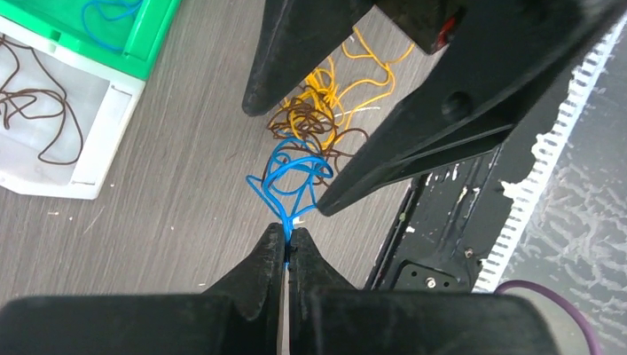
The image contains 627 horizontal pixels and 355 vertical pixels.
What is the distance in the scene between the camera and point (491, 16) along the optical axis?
8.6 cm

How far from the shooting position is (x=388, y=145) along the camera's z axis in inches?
5.08

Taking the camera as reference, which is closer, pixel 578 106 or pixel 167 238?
pixel 167 238

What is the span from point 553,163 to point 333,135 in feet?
0.792

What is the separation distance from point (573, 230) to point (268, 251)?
45.2 cm

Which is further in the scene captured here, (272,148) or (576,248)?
(576,248)

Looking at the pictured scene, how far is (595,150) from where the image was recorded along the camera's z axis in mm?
427

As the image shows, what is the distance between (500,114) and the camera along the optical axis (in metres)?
0.135

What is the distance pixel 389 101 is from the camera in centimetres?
39.3

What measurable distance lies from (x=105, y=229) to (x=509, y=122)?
380 millimetres

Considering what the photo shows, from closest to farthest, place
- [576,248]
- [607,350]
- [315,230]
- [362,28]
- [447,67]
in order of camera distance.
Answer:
[447,67]
[362,28]
[315,230]
[576,248]
[607,350]

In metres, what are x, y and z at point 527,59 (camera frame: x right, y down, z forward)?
(0.046, -0.025, 0.085)

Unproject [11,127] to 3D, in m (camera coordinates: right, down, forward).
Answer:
(-0.283, -0.047, 0.339)

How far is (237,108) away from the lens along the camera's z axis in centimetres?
37.4

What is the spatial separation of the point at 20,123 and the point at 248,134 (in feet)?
0.700

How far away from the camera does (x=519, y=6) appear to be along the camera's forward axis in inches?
3.15

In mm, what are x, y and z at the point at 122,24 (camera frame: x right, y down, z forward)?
(-176, -141, 343)

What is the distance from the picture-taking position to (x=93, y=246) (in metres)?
0.381

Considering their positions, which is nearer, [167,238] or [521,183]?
[167,238]

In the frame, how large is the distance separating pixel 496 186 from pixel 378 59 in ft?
0.610

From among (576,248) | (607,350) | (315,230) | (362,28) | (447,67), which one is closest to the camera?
(447,67)

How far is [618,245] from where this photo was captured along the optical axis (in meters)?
0.453

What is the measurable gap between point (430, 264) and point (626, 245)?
229 millimetres
